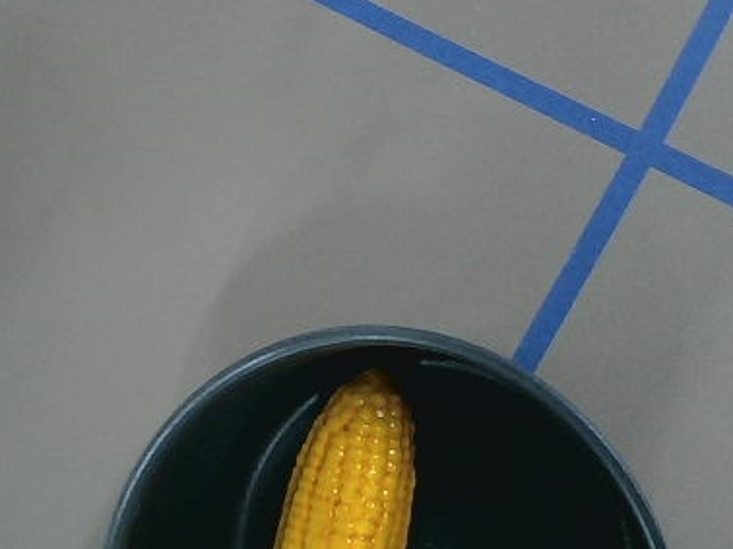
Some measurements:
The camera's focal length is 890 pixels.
Question: Pick the nearer of the surface at (299,462) and the surface at (72,99).
Answer: The surface at (299,462).

Question: Checking: how far is the surface at (35,480) from my camera right now?
Answer: ~0.386 meters.

Question: how far between the surface at (80,513) and the surface at (35,480)
Answer: ~0.025 meters.

Question: How far is the surface at (80,513) from where the picture was taken?
Answer: ~0.379 meters.

Question: depth from camera for the surface at (530,487)
Answer: ~0.333 meters.

